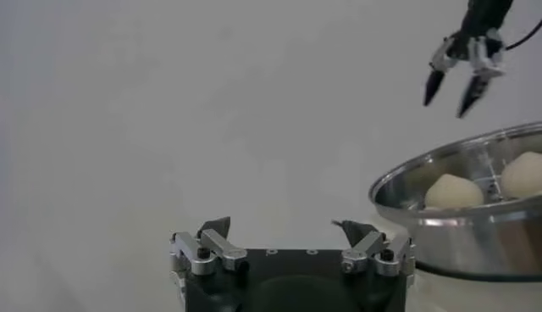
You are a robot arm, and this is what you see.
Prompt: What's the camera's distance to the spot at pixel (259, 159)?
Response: 69.1cm

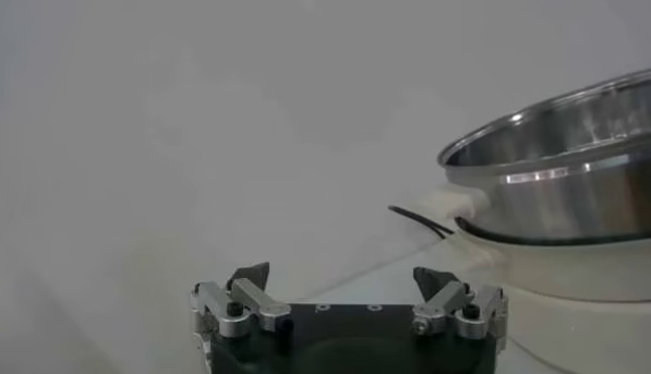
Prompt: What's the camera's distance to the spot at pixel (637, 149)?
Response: 25.0cm

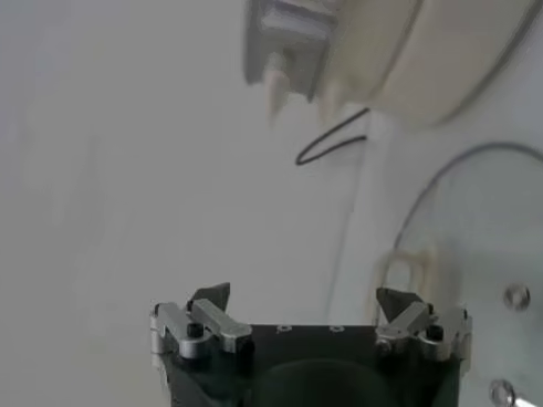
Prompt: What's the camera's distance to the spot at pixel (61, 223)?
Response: 68.4cm

